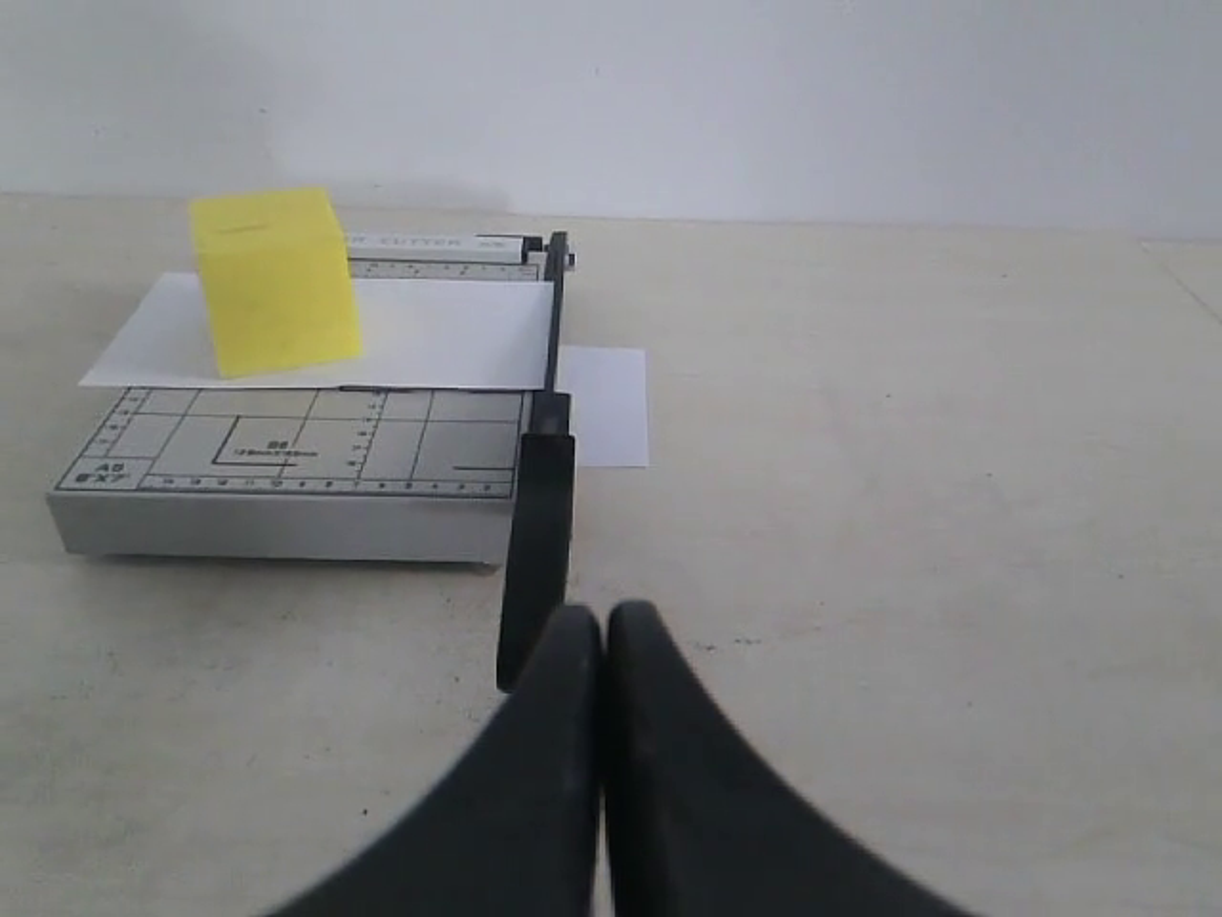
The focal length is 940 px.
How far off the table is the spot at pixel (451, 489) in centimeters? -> approximately 4 cm
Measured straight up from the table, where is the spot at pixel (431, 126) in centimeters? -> approximately 6 cm
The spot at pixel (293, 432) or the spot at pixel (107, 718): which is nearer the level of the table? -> the spot at pixel (107, 718)
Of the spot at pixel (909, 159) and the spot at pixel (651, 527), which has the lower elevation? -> the spot at pixel (651, 527)
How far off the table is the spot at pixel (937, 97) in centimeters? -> approximately 9 cm
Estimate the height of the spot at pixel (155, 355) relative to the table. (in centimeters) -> approximately 4 cm
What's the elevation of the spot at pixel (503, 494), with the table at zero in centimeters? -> approximately 4 cm
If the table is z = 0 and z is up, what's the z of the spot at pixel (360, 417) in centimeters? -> approximately 4 cm
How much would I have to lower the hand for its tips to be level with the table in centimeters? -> approximately 18 cm
